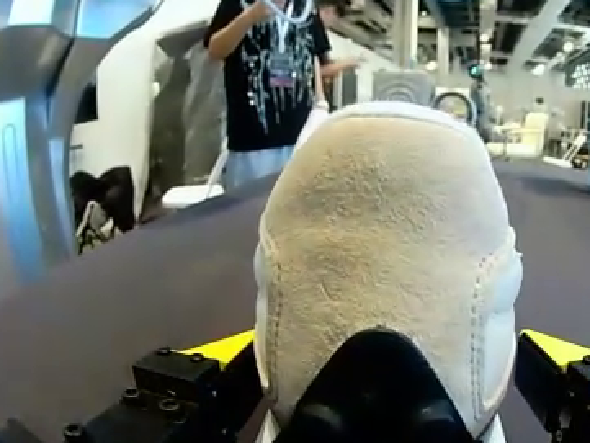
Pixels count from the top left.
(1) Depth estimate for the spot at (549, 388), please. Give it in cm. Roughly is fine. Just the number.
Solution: 7
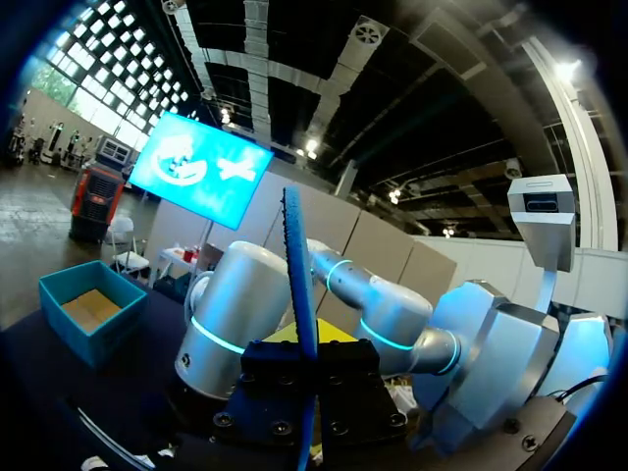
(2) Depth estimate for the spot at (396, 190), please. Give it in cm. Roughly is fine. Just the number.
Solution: 695
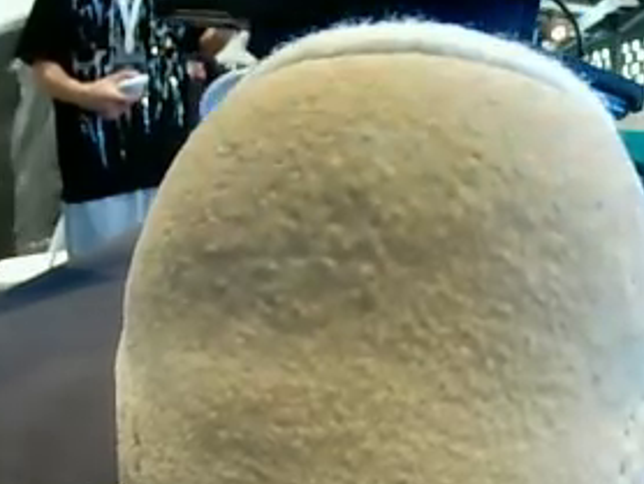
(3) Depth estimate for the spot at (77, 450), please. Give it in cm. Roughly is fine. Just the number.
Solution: 17
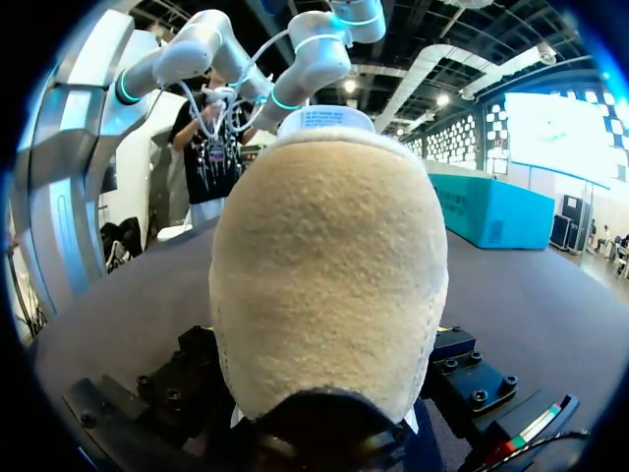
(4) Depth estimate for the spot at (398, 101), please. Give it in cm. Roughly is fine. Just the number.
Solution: 519
